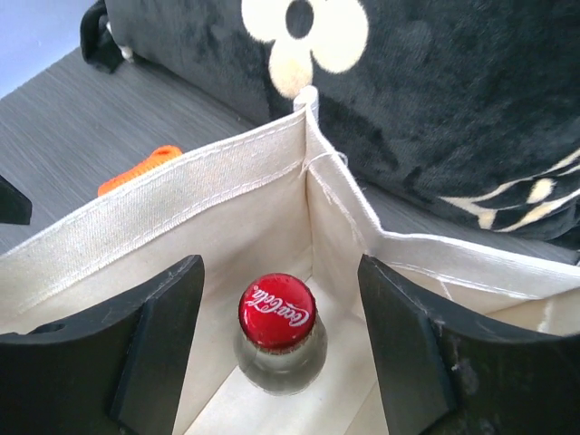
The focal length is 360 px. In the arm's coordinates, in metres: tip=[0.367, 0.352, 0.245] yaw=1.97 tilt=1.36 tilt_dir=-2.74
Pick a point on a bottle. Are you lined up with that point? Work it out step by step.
Bottle: at (281, 343)
Spot straight below the gripper: (284, 347)
Offset right in the picture ≈ 0.000 m
Offset up in the picture ≈ -0.035 m
Picture right, in the arm's axes = (cos(yaw), sin(yaw)) = (cos(1.97), sin(1.97)) = (-0.389, 0.921)
Picture up, in the arm's axes = (-sin(yaw), cos(yaw)) = (-0.921, -0.389)
Move = offset right × picture right + offset up × picture up = 0.000 × (-0.389, 0.921) + (-0.035) × (-0.921, -0.389) = (0.032, 0.014) m
Goal = tip + move = (0.367, 0.352) + (0.032, 0.014) = (0.399, 0.366) m
Length of the move = √(0.032² + 0.014²) = 0.035 m
Lined up (within 0.02 m)? 0.035 ≥ 0.02, so no
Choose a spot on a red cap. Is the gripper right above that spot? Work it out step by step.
Red cap: at (276, 312)
Spot straight below the gripper: (284, 347)
Offset right in the picture ≈ -0.001 m
Offset up in the picture ≈ -0.026 m (as if seen from straight overhead; perspective puts the point's pixel above the landing spot)
Picture right, in the arm's axes = (cos(yaw), sin(yaw)) = (cos(1.97), sin(1.97)) = (-0.389, 0.921)
Picture up, in the arm's axes = (-sin(yaw), cos(yaw)) = (-0.921, -0.389)
Move = offset right × picture right + offset up × picture up = -0.001 × (-0.389, 0.921) + (-0.026) × (-0.921, -0.389) = (0.024, 0.009) m
Goal = tip + move = (0.367, 0.352) + (0.024, 0.009) = (0.391, 0.361) m
Length of the move = √(0.024² + 0.009²) = 0.026 m
Lined up (within 0.02 m)? 0.026 ≥ 0.02, so no
